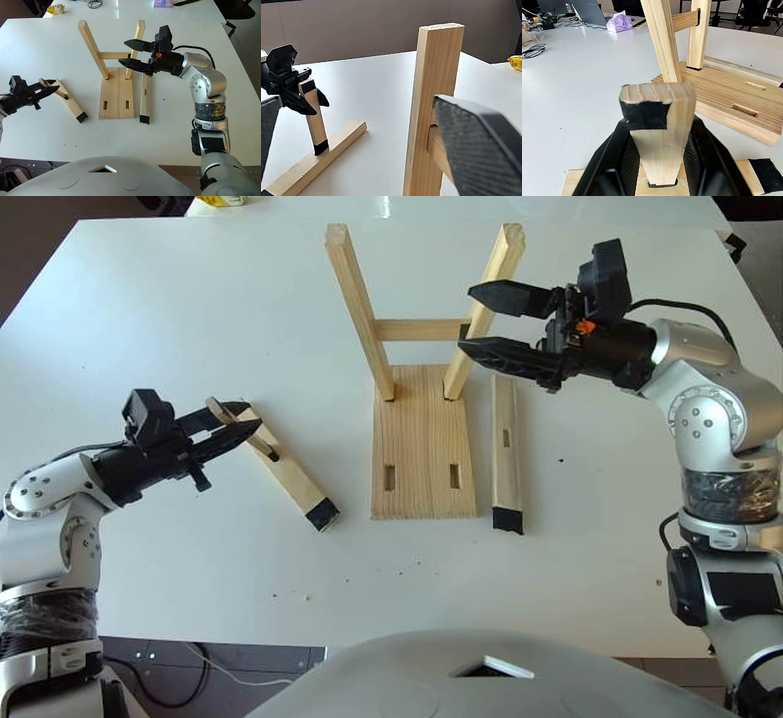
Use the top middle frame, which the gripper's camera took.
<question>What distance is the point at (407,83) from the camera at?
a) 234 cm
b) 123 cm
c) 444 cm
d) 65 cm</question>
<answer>d</answer>
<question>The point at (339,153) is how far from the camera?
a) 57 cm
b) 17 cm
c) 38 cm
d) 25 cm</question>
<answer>c</answer>
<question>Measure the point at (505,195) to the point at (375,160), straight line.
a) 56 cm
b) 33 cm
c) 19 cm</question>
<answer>b</answer>
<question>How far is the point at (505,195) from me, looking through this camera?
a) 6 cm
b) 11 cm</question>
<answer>a</answer>
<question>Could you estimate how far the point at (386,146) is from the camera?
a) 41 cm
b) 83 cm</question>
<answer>a</answer>
